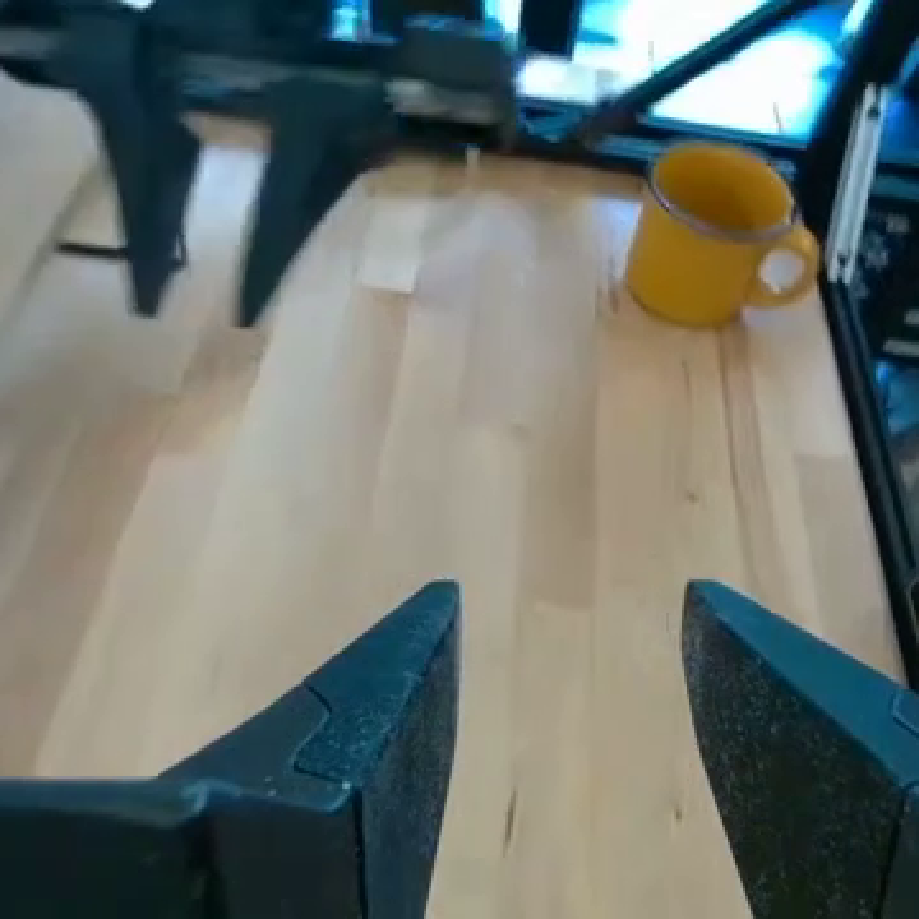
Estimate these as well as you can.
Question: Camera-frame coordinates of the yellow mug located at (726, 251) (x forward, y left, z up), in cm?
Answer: (58.6, -16.6, 15.4)

